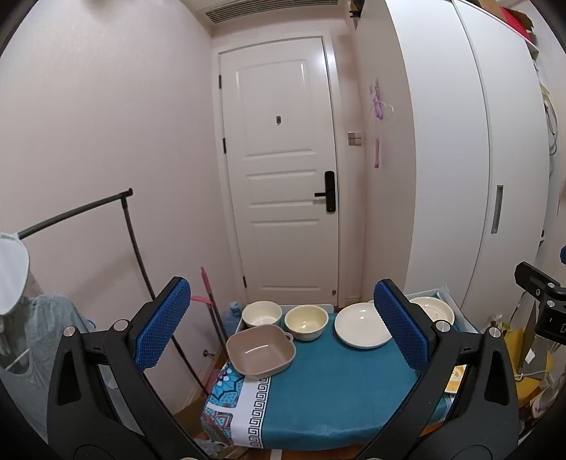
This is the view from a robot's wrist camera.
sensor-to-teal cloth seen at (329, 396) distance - 35.9 cm.
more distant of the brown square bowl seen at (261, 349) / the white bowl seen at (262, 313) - The white bowl.
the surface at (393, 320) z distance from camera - 8.6 cm.
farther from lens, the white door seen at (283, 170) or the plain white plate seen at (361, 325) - The white door.
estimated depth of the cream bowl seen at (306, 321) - 60.2 cm.
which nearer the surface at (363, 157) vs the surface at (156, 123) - The surface at (156, 123).
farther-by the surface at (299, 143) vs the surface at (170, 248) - 37.9 cm.
